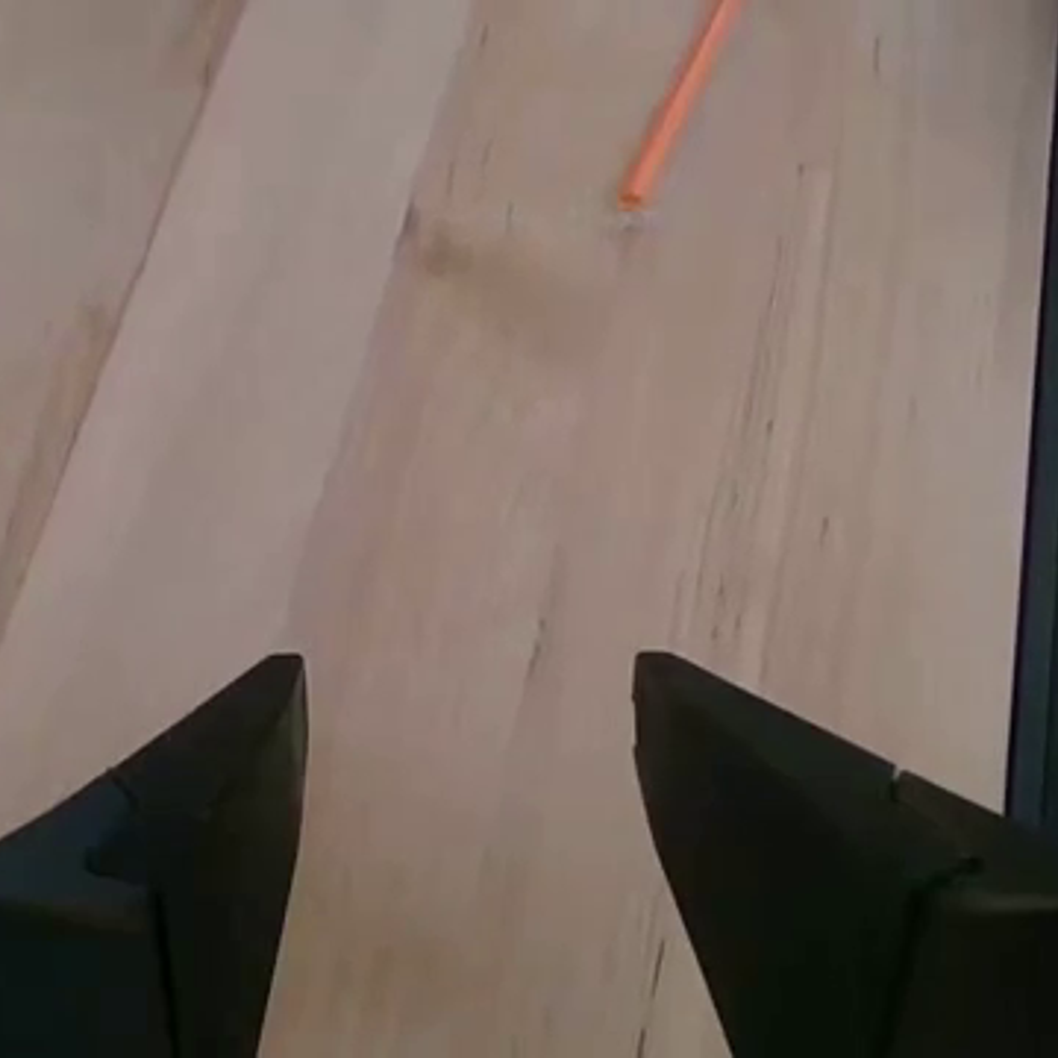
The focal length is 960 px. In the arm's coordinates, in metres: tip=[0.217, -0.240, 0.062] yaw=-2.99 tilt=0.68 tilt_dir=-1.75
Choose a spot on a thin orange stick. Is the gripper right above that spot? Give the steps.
Thin orange stick: at (683, 107)
Spot straight below the gripper: (357, 746)
Gap right in the image ≈ 0.075 m
Gap up in the image ≈ 0.145 m
Image right, in the arm's axes = (cos(yaw), sin(yaw)) = (cos(-2.99), sin(-2.99)) = (-0.989, -0.151)
Image up, in the arm's axes = (-sin(yaw), cos(yaw)) = (0.151, -0.989)
Move = gap right × image right + gap up × image up = 0.075 × (-0.989, -0.151) + 0.145 × (0.151, -0.989) = (-0.052, -0.155) m
Goal = tip + move = (0.217, -0.240) + (-0.052, -0.155) = (0.165, -0.395) m
Distance to move = √((-0.052)² + (-0.155)²) = 0.163 m
Lined up (within 0.02 m)? 0.163 ≥ 0.02, so no
